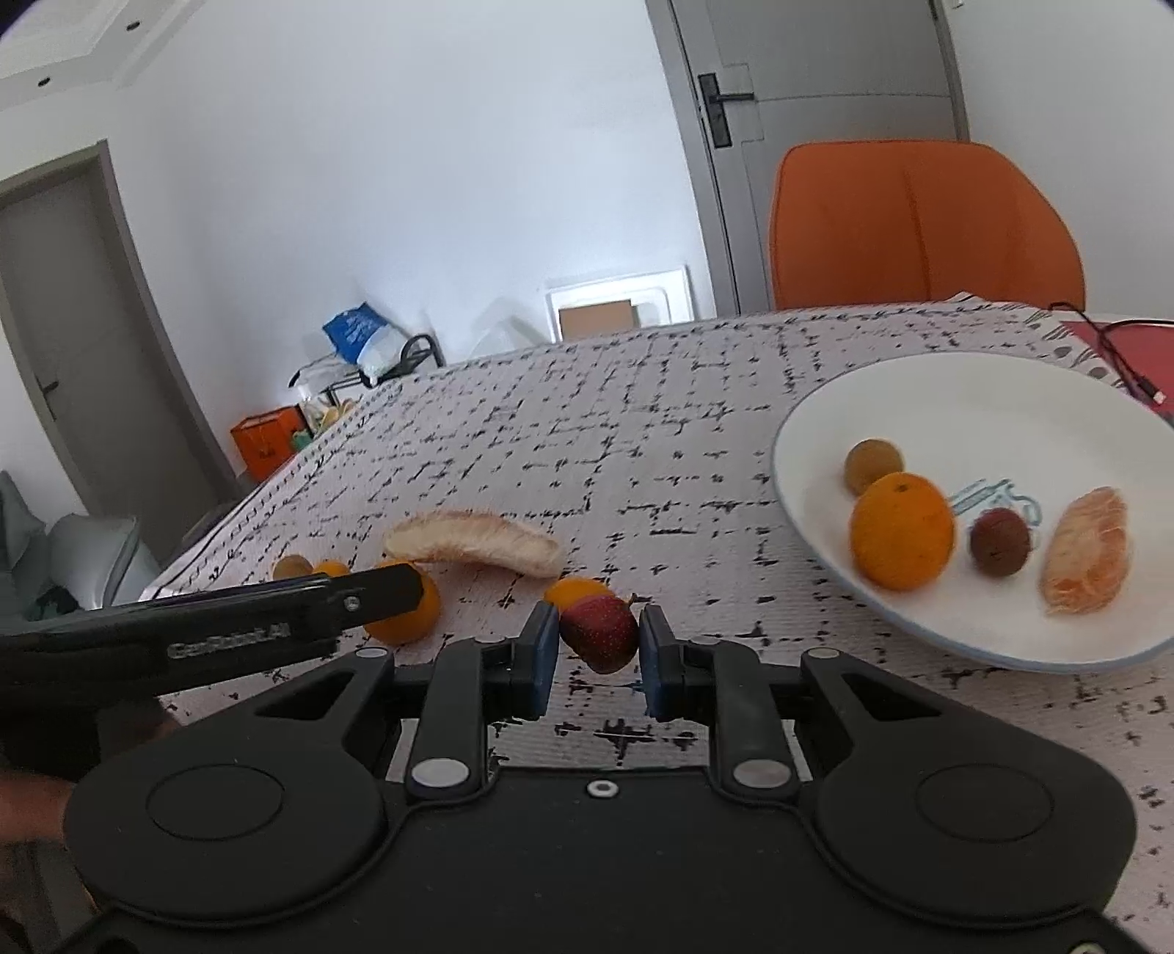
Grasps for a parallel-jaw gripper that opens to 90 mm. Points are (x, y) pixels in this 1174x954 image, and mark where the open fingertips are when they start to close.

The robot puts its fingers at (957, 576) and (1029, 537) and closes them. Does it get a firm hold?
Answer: No

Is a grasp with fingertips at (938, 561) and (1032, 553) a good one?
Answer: No

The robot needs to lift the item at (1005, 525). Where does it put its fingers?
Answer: [[984, 599], [1038, 536]]

